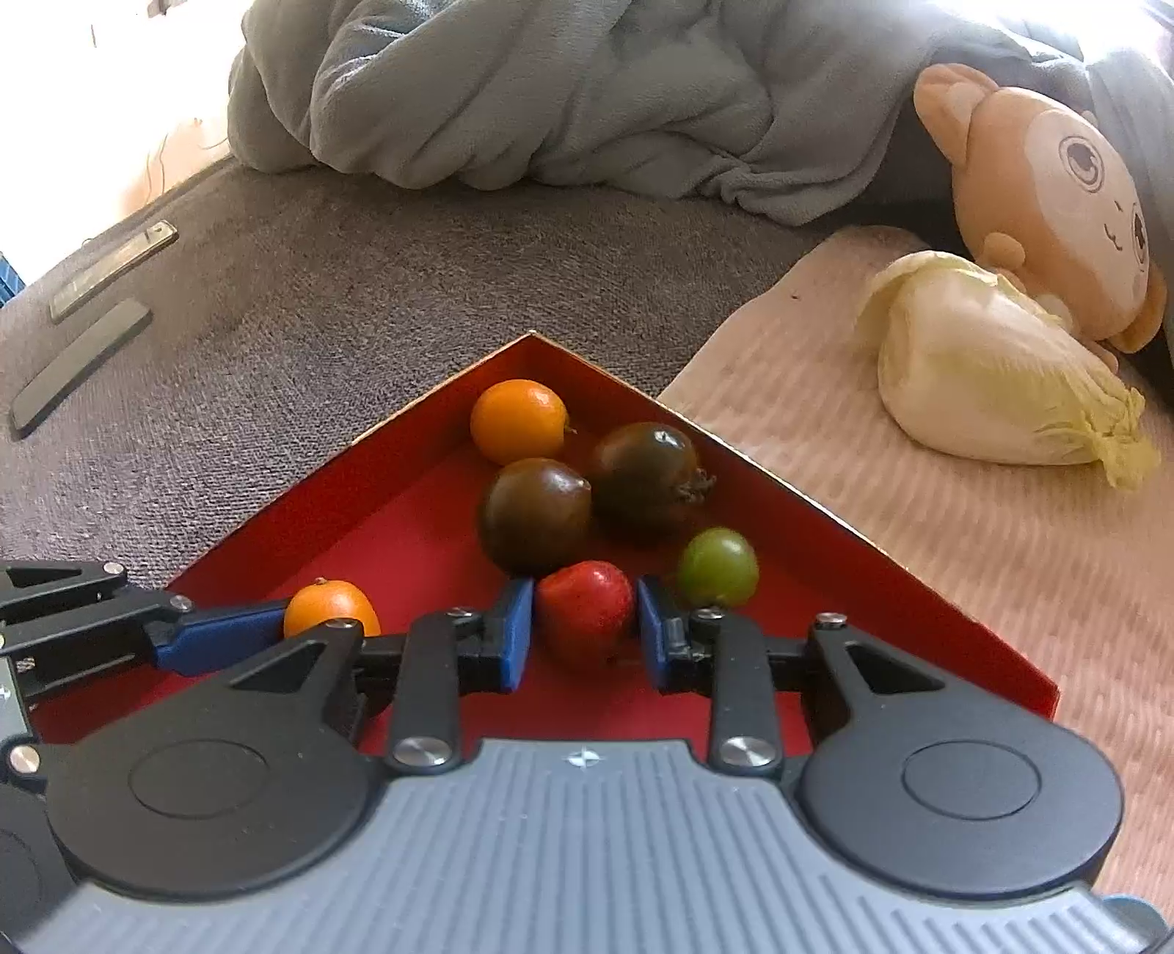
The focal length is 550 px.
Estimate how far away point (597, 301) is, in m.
0.288
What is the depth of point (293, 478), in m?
0.212
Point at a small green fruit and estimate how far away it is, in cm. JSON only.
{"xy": [717, 567], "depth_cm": 15.9}
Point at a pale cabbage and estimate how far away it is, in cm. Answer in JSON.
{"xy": [991, 390], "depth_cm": 18.1}
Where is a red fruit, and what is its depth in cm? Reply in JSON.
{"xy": [585, 613], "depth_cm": 13.1}
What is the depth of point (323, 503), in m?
0.176
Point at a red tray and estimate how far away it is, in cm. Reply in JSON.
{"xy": [412, 470], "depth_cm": 20.2}
